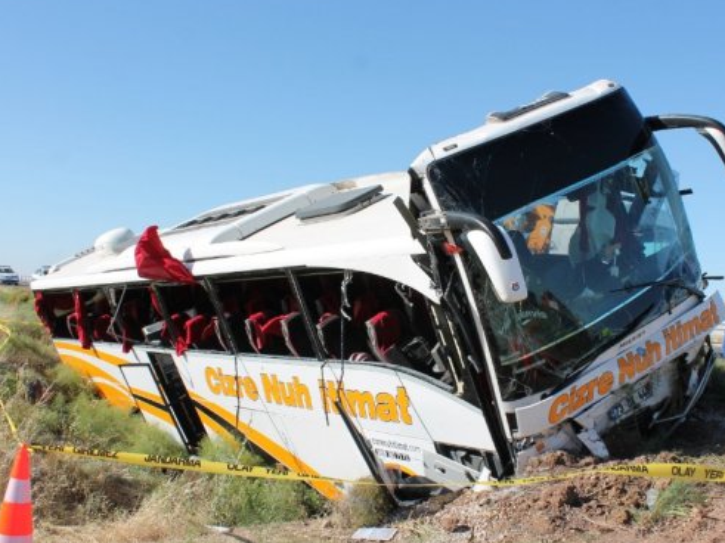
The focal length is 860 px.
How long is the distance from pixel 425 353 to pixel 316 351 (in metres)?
1.23

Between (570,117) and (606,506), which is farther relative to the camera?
(570,117)

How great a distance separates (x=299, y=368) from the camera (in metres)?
8.01

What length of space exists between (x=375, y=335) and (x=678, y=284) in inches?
102

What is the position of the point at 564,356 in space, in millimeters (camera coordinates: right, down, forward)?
(1507, 632, 6354)

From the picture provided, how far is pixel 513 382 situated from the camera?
6146 mm

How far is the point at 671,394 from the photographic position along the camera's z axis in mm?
7361

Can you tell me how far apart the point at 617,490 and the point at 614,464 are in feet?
0.67

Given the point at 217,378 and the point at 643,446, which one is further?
the point at 217,378

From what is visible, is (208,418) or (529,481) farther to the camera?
(208,418)

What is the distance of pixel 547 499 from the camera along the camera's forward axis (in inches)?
235

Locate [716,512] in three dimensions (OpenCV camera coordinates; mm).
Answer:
(2398, 1633, 5713)

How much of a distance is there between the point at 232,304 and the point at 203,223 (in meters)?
2.52

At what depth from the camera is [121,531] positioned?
718 cm

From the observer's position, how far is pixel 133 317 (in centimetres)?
1128

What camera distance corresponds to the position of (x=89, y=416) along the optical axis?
11.9m

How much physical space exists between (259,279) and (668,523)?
4.57 meters

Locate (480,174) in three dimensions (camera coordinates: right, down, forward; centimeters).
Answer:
(89, -73, 648)

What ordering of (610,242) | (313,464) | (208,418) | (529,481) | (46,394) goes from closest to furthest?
(529,481)
(610,242)
(313,464)
(208,418)
(46,394)

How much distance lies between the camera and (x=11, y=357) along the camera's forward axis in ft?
48.3

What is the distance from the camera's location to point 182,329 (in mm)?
9961

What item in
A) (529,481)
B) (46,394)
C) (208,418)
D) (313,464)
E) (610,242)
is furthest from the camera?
(46,394)

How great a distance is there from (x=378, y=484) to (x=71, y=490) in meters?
4.02
